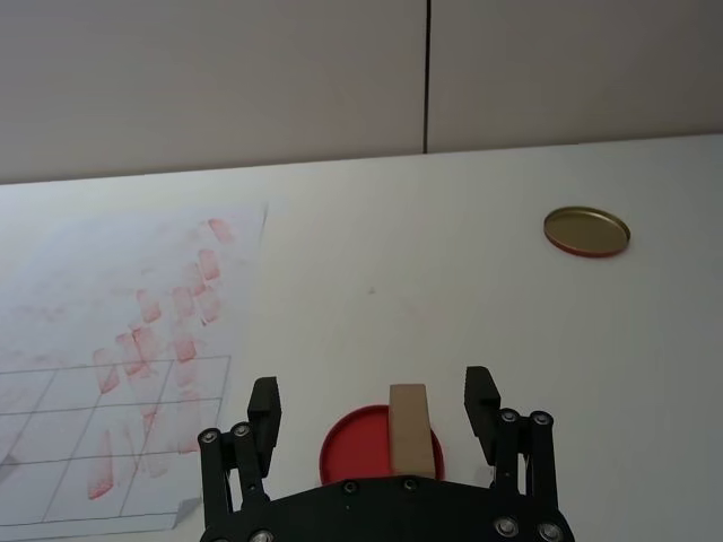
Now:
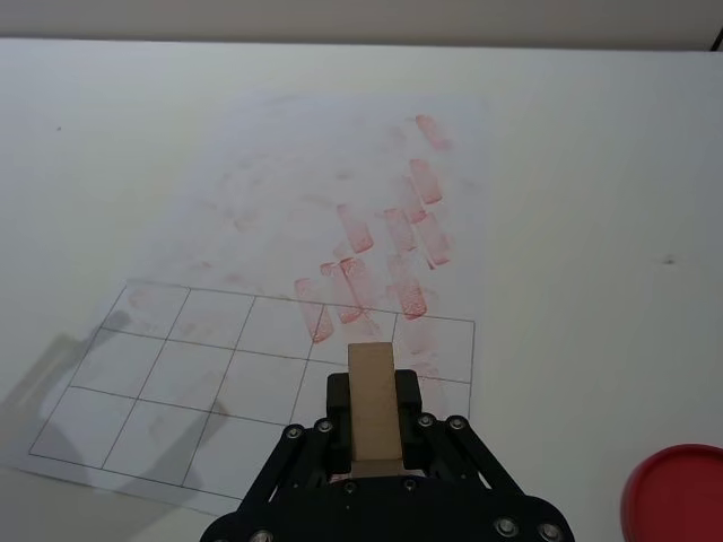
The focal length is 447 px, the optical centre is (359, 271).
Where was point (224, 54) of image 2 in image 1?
[57, 190]
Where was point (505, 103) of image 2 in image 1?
[275, 202]
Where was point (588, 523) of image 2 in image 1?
[290, 473]
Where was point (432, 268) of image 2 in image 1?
[204, 324]
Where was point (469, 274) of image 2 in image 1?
[231, 324]
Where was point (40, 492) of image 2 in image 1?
out of view
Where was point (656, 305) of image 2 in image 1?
[360, 322]
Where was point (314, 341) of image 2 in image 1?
[102, 392]
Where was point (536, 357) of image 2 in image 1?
[272, 372]
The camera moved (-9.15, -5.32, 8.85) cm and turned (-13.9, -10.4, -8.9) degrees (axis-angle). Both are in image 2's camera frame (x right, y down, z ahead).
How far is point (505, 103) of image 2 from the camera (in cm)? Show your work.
Same point in image 1: (275, 202)
Lens distortion: small
Corrected for the turn = (275, 202) rotated by (13.9, 10.4, 8.9) degrees = (375, 80)
Disparity in x = 375 − 505 = -130 px
Pixels from centre = 375 − 359 = 16 px
Depth = (focal length × move right − pixels from centre × move ahead) ÷ disparity = (447 × (-9.15) − 16 × 8.85) ÷ (-130) = (-4090.05 − 141.6) ÷ (-130) = -4231.65 ÷ (-130) = 32.6 cm
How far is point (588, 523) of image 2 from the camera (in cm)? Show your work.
Same point in image 1: (290, 473)
Lens distortion: small
Corrected for the turn = (290, 473) rotated by (13.9, 10.4, 8.9) degrees = (354, 346)
Disparity in x = 354 − 588 = -234 px
Pixels from centre = 354 − 359 = -5 px
Depth = (focal length × move right − pixels from centre × move ahead) ÷ disparity = (447 × (-9.15) − (-5) × 8.85) ÷ (-234) = (-4090.05 − (-44.25)) ÷ (-234) = -4045.8 ÷ (-234) = 17.3 cm
